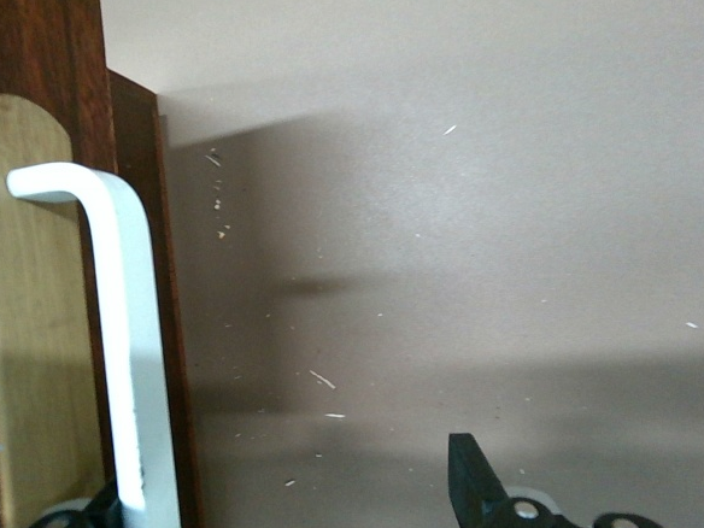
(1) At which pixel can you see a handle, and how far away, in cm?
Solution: (125, 341), 11 cm
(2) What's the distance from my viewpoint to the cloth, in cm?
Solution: I can't see the cloth here.
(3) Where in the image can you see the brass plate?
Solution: I can't find the brass plate in this picture.
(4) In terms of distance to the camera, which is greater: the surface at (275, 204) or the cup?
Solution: I don't see any cup in this image.
